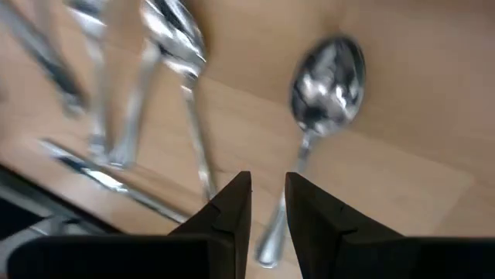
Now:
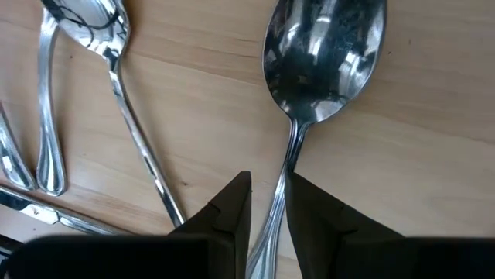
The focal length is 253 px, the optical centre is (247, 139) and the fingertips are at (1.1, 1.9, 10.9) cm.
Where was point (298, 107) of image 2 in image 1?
[309, 124]
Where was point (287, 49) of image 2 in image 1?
[304, 90]
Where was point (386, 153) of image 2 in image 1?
[367, 162]
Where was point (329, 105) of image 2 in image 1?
[330, 124]
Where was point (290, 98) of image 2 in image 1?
[304, 118]
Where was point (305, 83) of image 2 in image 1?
[314, 109]
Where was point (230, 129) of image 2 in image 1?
[262, 135]
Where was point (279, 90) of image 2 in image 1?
[297, 112]
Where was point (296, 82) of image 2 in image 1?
[309, 109]
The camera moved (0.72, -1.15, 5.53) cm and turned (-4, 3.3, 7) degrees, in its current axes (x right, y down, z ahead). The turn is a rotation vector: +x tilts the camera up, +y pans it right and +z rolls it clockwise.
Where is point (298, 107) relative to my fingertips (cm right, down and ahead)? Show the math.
Same point in image 1: (309, 124)
Lens distortion: small
Corrected for the turn = (309, 124) rotated by (4, -3.3, -7) degrees = (291, 100)
Disparity in x = 291 - 298 = -7 px, too small to triangulate
Estimated depth ≈ 10.1 cm
Right of the camera = (x - centre x) · depth / focal length = (298 - 247) · 10.1 / 253 = 2.0 cm
Down from the camera = (y - centre y) · depth / focal length = (107 - 139) · 10.1 / 253 = -1.3 cm
From the fingertips = (right, down, depth) - fingertips = (2.0, -1.3, 10.1) - (1.1, 1.9, 10.9) = (0.9, -3.2, -0.8) cm
Between the fingers? no
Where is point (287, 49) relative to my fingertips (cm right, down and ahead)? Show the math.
Same point in image 1: (304, 90)
Lens distortion: small, but the shift is too small to rely on once the turn is undone
Estimated depth ≈ 9.2 cm
Right of the camera = (x - centre x) · depth / focal length = (287 - 247) · 9.2 / 253 = 1.5 cm
Down from the camera = (y - centre y) · depth / focal length = (49 - 139) · 9.2 / 253 = -3.3 cm
From the fingertips = (right, down, depth) - fingertips = (1.5, -3.3, 9.2) - (1.1, 1.9, 10.9) = (0.4, -5.2, -1.7) cm
Between the fingers? no
